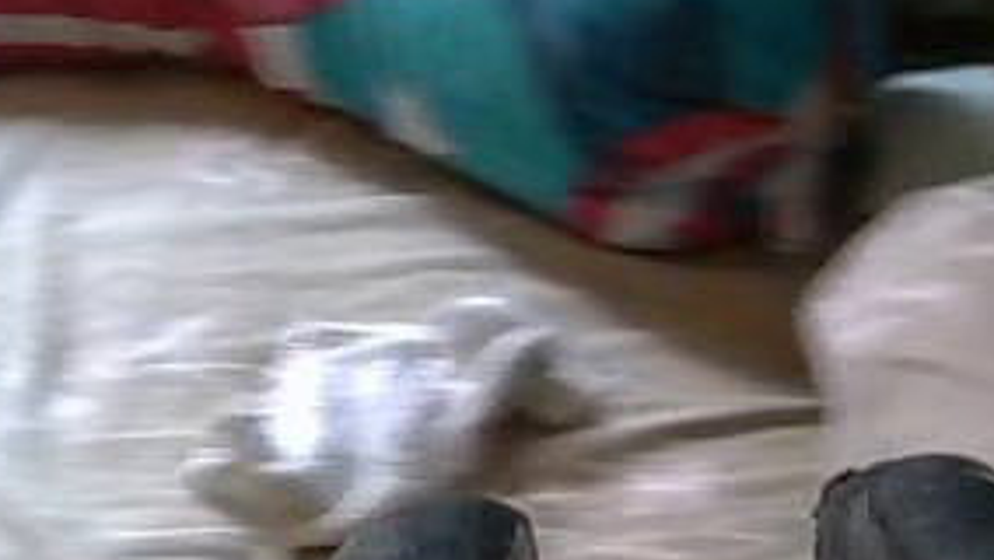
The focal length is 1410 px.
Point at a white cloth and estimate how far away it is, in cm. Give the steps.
Location: (362, 418)
Opposite edges: (196, 492), (547, 326)
Apparent span = √((547 - 196)² + (492 - 326)²) = 388 px
Physical span ≈ 18.9 cm
Distance from the camera = focal length × physical span / apparent span = 1410 × 18.9 / 388 = 68.7 cm
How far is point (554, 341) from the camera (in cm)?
71.2
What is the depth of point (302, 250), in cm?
83.9
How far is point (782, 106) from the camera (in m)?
0.731
